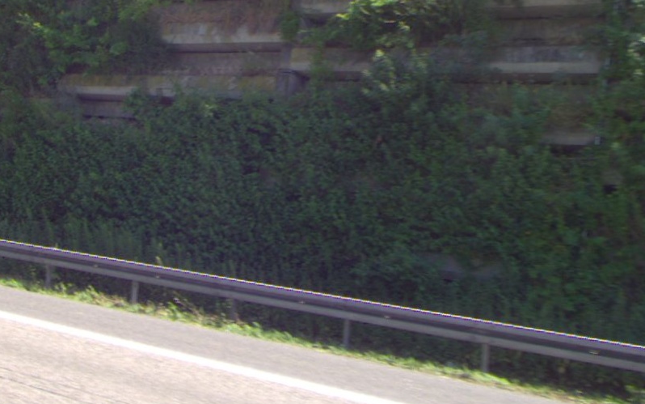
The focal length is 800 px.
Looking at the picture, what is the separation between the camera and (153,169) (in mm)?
16972

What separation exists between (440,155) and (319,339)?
3888 mm

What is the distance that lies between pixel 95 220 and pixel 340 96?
5.93m

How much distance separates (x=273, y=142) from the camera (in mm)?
16293

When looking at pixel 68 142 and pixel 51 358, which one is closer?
pixel 51 358

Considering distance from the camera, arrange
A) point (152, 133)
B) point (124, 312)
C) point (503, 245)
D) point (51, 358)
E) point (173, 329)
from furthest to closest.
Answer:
point (152, 133) → point (503, 245) → point (124, 312) → point (173, 329) → point (51, 358)

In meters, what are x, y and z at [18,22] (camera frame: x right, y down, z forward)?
(-7.47, -4.32, 18.86)

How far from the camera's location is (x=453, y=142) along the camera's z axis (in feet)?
49.2

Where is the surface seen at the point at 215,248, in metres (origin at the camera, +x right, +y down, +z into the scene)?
(-2.17, 0.91, 16.03)

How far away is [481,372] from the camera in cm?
1226

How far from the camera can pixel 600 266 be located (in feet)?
46.1

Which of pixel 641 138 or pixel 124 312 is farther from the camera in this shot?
pixel 641 138

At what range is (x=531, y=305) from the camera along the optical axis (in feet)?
44.5

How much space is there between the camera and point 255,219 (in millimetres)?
15661

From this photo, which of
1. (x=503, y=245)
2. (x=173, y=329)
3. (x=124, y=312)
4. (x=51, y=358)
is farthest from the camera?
(x=503, y=245)

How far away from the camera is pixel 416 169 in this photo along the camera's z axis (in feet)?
50.3

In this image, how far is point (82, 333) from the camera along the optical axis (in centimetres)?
999

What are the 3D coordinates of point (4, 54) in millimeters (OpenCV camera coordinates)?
(-7967, -3594, 19093)

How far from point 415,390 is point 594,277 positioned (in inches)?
204

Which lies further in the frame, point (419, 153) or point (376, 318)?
point (419, 153)

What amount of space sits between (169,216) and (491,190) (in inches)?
246

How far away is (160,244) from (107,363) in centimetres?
816

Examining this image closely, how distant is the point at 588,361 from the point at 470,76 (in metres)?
6.11
